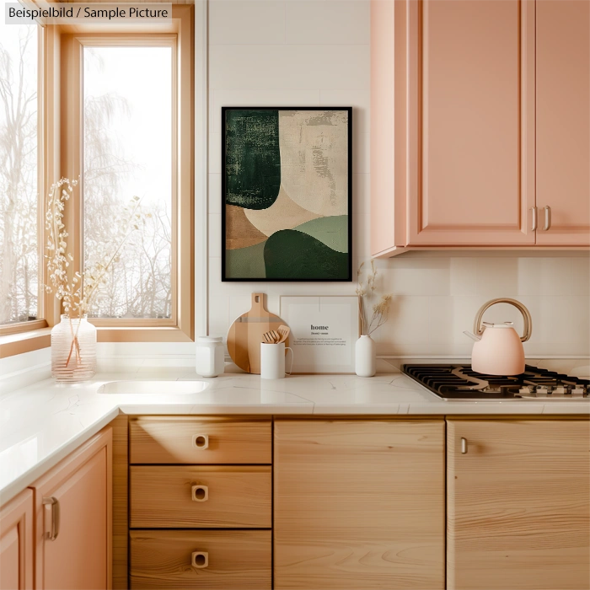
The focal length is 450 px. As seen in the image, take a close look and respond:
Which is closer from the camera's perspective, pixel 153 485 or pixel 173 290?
pixel 153 485

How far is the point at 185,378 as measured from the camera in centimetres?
179

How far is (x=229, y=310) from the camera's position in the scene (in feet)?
6.39

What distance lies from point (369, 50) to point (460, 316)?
1197 millimetres

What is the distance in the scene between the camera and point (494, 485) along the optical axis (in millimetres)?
1352

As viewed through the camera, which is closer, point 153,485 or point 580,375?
point 153,485

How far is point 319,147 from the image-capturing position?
192 centimetres

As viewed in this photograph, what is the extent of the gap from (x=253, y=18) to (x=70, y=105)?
89 cm

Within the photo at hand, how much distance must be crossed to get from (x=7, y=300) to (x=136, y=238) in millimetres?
559

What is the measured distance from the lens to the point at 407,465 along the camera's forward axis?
137cm

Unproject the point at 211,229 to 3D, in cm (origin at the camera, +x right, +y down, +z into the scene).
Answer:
(-36, -28, 194)

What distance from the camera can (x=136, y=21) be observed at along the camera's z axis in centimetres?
194

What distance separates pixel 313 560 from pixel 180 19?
2138mm

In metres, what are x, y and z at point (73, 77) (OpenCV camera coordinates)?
(-0.98, -0.97, 2.01)

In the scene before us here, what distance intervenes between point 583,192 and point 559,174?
105 millimetres

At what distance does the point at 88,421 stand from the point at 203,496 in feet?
1.41

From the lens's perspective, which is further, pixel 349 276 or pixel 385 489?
pixel 349 276

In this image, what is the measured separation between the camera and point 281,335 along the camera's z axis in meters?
1.89

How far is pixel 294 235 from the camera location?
1924 mm

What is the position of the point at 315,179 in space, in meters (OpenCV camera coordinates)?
(0.09, -0.49, 1.92)

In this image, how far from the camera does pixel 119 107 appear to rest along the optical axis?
2025mm
